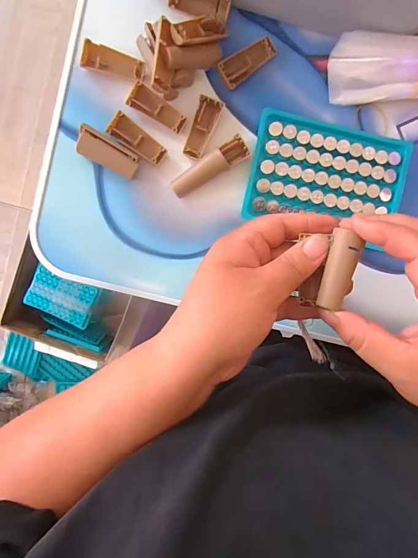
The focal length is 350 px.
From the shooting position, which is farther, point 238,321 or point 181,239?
point 181,239

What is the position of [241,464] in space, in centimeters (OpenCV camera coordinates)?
(1.7, 9.8, 18.4)

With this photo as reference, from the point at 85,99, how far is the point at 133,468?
280 millimetres

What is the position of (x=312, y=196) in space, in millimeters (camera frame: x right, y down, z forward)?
(87, -69, 294)

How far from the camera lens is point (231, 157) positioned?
29.0cm

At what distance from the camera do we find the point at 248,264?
0.709 ft

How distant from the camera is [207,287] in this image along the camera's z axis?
0.670ft

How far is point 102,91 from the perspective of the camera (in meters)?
0.293

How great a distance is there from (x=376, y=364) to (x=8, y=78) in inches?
36.90

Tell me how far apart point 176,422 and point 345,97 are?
0.283 meters

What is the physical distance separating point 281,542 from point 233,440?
0.050 metres

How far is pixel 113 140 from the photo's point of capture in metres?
0.282

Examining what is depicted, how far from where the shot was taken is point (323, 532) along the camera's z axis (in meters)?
0.168

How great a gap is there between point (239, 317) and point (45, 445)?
139 millimetres

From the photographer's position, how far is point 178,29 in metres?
0.258

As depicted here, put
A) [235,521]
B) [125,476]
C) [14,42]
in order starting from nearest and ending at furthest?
1. [235,521]
2. [125,476]
3. [14,42]

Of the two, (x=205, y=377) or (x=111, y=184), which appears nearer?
(x=205, y=377)

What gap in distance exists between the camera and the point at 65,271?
0.977 ft

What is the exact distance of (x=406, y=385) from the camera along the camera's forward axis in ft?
0.669

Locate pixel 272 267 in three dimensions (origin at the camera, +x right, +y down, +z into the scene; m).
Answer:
(0.038, -0.007, 0.211)

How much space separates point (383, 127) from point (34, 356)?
0.823 metres

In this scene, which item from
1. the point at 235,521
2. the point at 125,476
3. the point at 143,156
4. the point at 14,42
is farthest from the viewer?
the point at 14,42

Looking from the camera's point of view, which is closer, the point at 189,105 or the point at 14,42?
the point at 189,105
